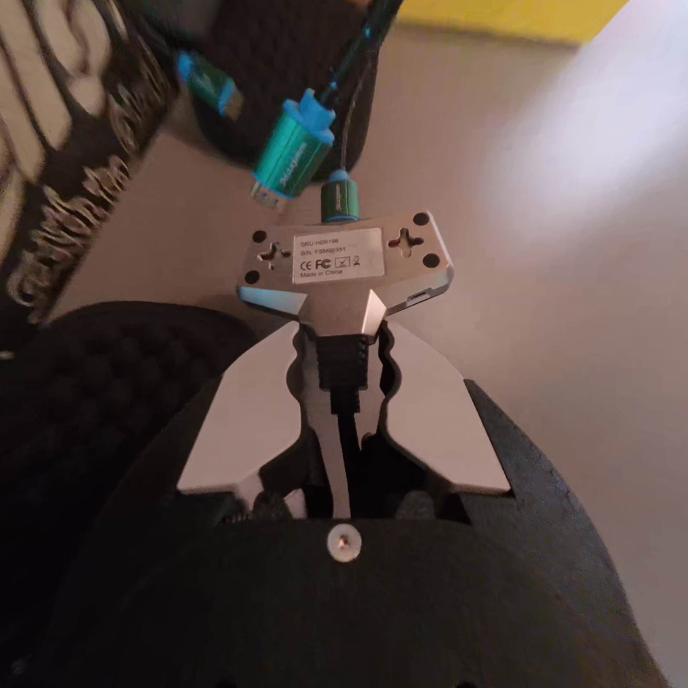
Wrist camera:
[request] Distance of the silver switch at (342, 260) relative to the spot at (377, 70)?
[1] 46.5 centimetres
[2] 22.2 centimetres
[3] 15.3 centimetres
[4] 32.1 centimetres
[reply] 2
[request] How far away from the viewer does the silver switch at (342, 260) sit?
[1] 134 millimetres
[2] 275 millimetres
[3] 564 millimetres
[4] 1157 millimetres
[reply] 1
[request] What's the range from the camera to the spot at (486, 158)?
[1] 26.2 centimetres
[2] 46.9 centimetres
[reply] 1
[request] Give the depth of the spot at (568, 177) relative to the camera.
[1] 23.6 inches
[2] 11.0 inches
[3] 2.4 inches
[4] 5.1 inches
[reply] 2
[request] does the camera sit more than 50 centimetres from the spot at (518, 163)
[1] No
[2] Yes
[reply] 1
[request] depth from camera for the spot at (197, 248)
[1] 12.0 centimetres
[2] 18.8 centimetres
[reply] 2
